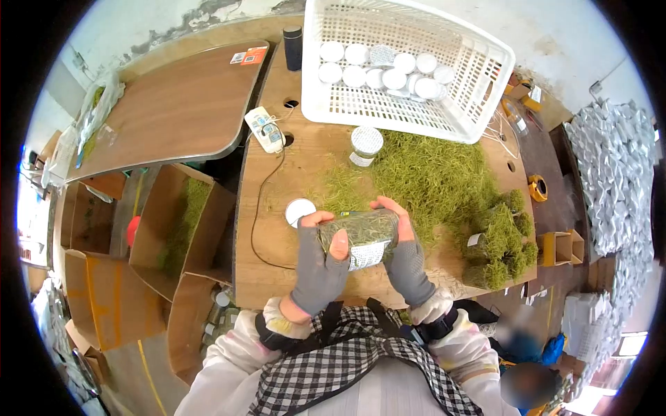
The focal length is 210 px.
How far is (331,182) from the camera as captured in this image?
611 millimetres

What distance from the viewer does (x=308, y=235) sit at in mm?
278

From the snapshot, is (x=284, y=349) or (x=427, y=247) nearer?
(x=284, y=349)

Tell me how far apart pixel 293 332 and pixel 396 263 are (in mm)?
181

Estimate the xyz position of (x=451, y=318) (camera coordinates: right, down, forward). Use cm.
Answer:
(17.2, 16.9, 28.2)

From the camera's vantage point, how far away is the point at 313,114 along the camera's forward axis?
0.522 meters

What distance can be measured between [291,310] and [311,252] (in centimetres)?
9.7

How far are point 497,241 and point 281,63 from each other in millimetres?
988

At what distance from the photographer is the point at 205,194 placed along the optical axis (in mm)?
1156

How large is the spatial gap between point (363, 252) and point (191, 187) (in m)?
1.375

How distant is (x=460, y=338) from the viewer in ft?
0.856

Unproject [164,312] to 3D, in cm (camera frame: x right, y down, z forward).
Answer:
(-140.7, 78.2, 108.1)

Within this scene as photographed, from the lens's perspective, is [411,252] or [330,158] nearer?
[411,252]

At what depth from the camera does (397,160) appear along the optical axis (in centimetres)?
60.5

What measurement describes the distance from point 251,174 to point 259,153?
0.073 metres

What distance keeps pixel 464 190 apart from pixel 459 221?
0.350ft

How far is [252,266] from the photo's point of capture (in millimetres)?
543

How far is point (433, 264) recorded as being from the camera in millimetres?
600

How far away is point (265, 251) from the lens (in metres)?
0.552

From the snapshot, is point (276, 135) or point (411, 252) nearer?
point (411, 252)

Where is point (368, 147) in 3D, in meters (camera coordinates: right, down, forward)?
(0.061, -0.169, 0.529)
